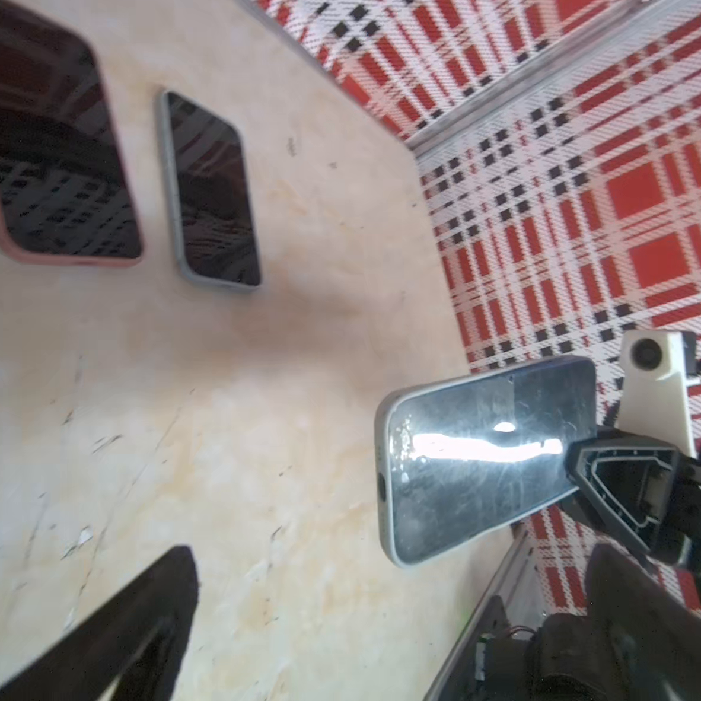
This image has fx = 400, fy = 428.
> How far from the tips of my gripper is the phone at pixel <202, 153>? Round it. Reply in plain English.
Distance from the fingertips to the phone at pixel <202, 153>: 13 inches.
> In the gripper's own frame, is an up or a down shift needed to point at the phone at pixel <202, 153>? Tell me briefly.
Shift up.
